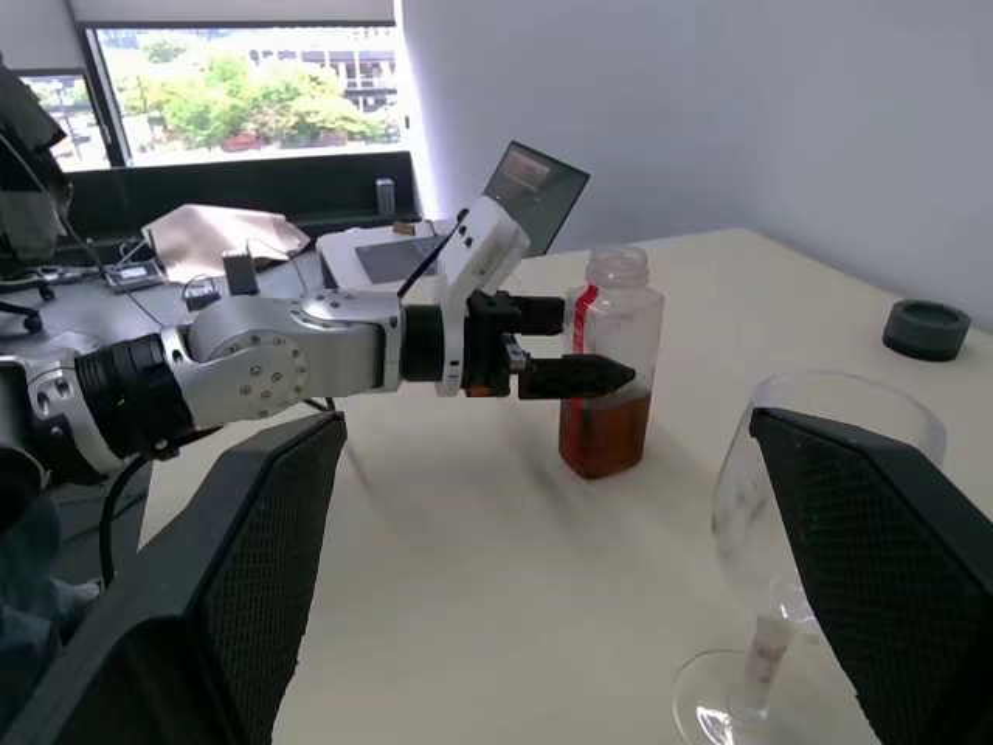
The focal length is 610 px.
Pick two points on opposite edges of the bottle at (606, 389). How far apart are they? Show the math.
Physical size ~ 15.0 cm
Opposite edges: (599, 476), (619, 247)
Size in the image = sqrt((619 - 599)**2 + (476 - 247)**2) = 230 px
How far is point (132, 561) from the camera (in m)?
0.06
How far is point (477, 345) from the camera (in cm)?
35.2
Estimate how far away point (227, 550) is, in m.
0.06
